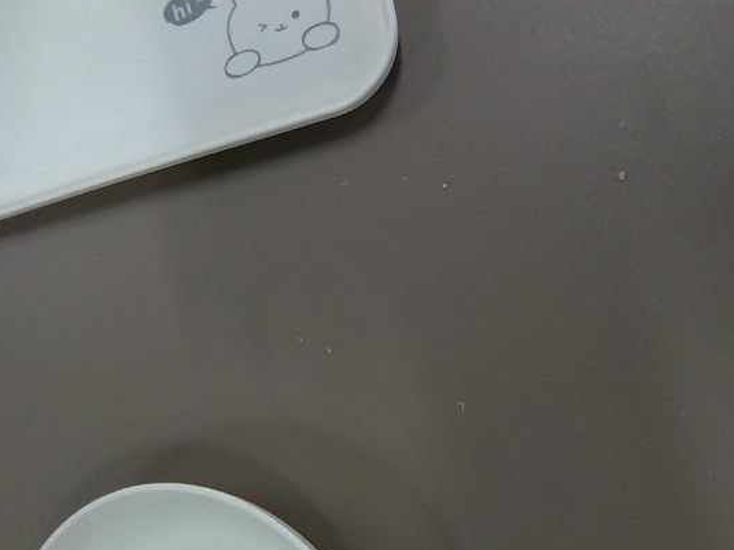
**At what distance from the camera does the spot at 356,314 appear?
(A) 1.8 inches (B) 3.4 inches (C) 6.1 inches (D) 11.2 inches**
(D)

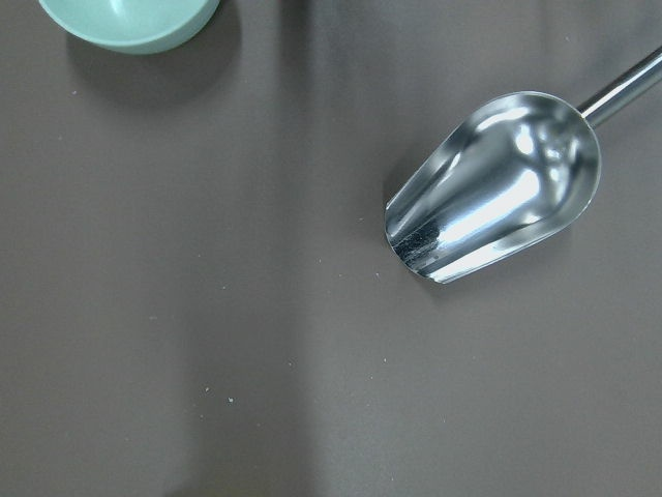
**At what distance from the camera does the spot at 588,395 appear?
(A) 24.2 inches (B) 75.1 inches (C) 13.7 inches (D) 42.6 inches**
(C)

